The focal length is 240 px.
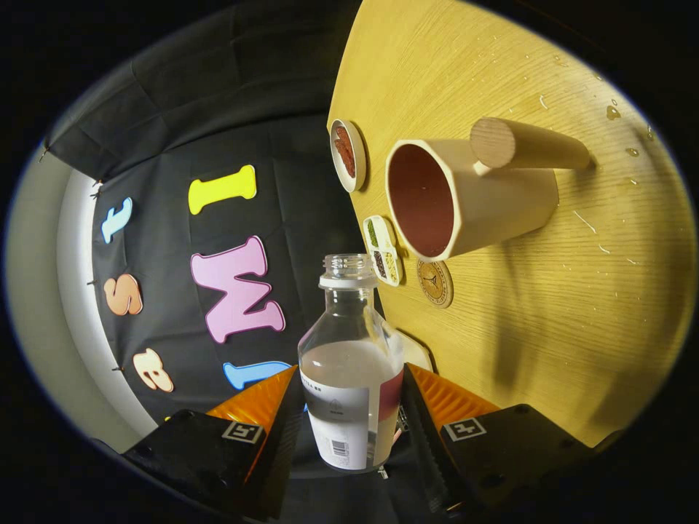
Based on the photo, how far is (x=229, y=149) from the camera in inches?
31.03

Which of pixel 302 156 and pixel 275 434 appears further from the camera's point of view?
pixel 302 156

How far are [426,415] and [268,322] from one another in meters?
0.715

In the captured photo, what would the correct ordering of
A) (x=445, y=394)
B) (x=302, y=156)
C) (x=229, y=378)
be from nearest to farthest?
(x=445, y=394)
(x=229, y=378)
(x=302, y=156)

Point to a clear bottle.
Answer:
[349, 356]

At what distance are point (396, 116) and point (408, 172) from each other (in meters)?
0.255

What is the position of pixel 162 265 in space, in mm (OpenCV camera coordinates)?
(-722, 5, 711)

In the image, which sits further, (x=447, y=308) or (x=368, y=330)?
(x=447, y=308)

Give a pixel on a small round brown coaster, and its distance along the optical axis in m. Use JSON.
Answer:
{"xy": [435, 282], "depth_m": 0.334}

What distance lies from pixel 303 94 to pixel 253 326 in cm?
103.1

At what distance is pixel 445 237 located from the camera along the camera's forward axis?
148 mm

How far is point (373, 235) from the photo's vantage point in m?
0.545

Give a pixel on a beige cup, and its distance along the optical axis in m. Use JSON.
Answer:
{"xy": [466, 199], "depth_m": 0.087}

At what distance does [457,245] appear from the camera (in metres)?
0.102

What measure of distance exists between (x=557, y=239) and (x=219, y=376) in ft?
3.166

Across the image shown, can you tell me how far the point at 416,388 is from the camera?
10.3 cm

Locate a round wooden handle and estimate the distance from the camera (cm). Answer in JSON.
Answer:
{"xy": [524, 144], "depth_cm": 4.9}

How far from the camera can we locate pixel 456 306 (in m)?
0.289

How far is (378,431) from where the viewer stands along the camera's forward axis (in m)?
0.104

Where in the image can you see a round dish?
(347, 154)

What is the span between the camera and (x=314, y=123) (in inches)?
32.73

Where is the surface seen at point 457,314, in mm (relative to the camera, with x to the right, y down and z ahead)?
(145, 79, 290)

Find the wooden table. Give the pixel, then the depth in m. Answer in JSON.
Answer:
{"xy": [539, 306], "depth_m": 0.149}
